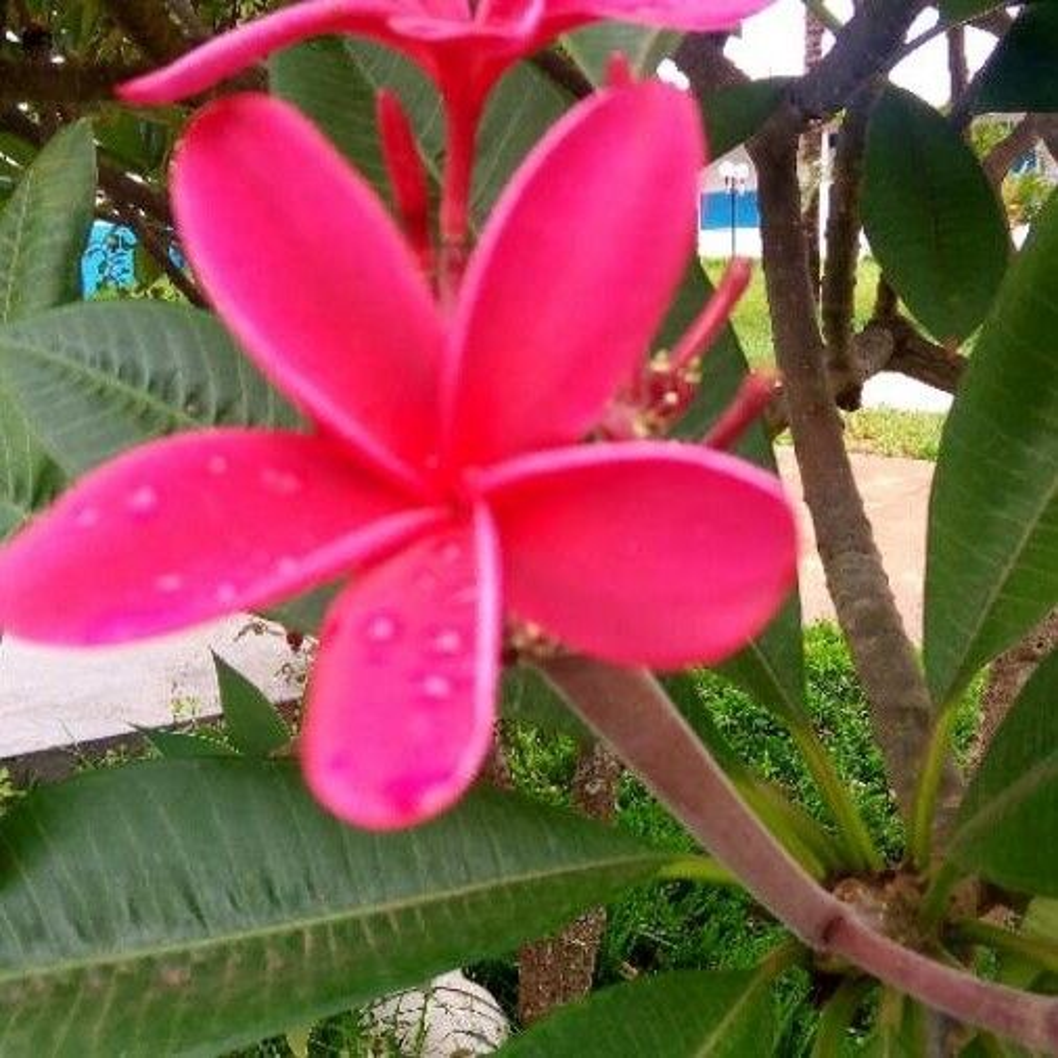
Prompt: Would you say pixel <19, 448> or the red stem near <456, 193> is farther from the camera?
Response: pixel <19, 448>

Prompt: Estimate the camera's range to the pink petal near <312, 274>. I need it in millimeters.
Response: 266 millimeters

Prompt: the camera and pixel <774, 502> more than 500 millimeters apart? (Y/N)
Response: N

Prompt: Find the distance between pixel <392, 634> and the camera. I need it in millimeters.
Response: 260 millimeters

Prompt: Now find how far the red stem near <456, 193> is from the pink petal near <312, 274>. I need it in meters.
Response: 0.023 meters

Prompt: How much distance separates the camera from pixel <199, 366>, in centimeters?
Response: 37.5 centimeters

